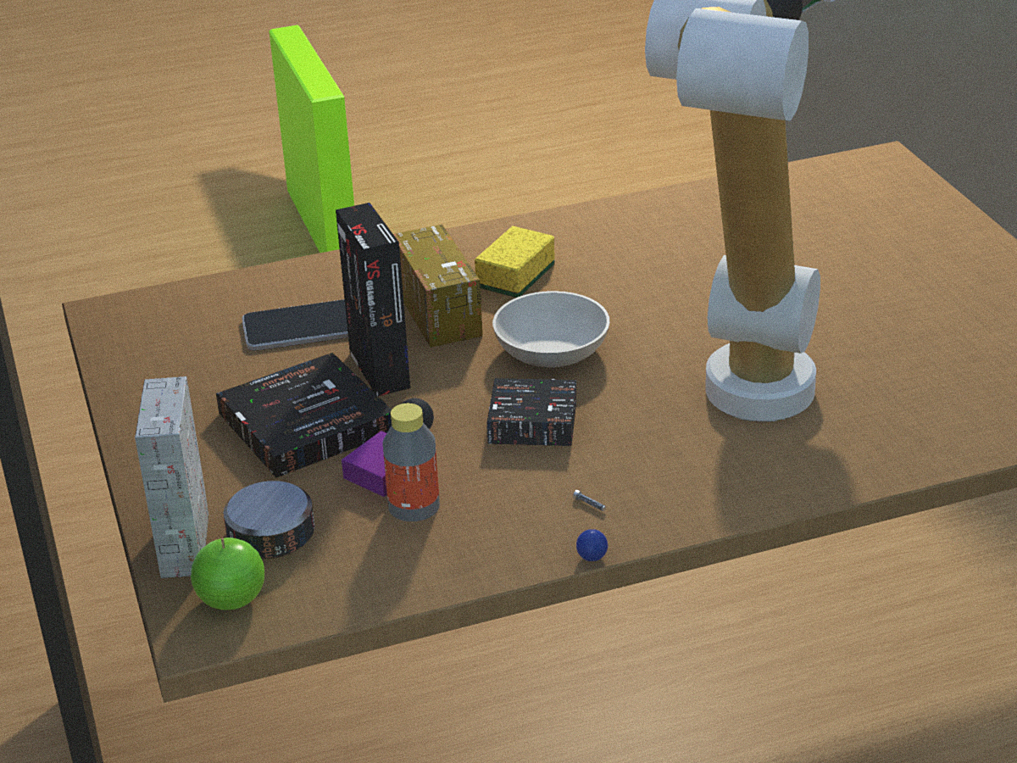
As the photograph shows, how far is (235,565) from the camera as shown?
5.309 feet

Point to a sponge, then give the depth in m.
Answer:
[515,261], 2.089 m

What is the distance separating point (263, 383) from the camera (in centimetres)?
191.4

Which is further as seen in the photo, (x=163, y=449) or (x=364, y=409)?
(x=364, y=409)

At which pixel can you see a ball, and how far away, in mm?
(591, 545), 1673 mm

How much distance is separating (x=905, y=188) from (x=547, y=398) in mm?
677

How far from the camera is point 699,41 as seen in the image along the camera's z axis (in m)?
1.557

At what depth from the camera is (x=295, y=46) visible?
11.072 feet

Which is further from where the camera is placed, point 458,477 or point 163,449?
point 458,477

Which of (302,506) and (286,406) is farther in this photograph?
(286,406)

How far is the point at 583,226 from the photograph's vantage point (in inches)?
87.92

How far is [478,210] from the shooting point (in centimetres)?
355.1

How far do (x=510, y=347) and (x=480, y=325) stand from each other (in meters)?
0.090

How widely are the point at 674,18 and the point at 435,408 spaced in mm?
487

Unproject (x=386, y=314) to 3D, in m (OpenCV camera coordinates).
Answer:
(-0.128, -0.071, 1.884)

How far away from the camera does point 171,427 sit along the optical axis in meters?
1.612

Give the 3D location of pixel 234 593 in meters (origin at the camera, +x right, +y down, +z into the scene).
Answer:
(-0.247, 0.191, 1.619)

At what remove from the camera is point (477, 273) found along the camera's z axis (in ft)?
6.910

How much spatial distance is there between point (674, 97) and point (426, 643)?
182.6cm
